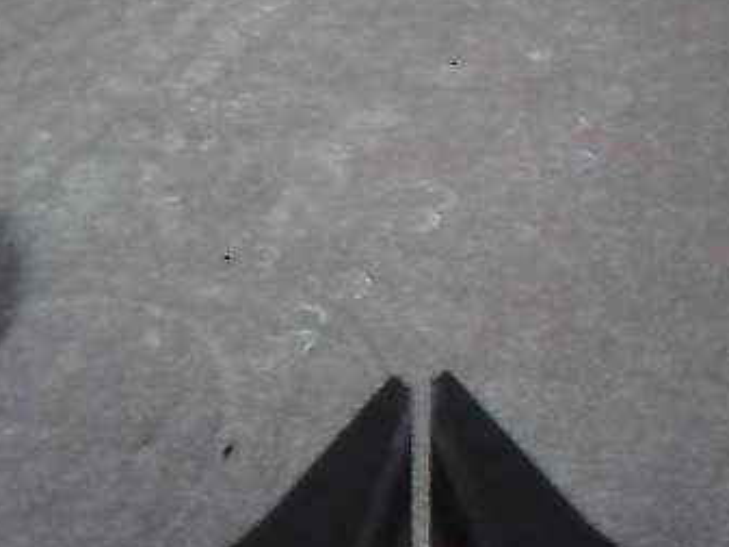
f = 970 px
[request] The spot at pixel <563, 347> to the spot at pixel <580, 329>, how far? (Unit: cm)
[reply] approx. 1.0 cm
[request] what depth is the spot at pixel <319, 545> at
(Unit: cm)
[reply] approx. 8.5 cm
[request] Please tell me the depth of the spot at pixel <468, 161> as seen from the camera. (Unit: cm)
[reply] approx. 39.1 cm
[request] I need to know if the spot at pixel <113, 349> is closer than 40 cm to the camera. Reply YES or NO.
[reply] YES
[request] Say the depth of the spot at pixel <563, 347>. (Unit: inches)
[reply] approx. 11.9 in
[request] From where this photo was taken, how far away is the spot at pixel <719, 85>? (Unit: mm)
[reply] approx. 422 mm
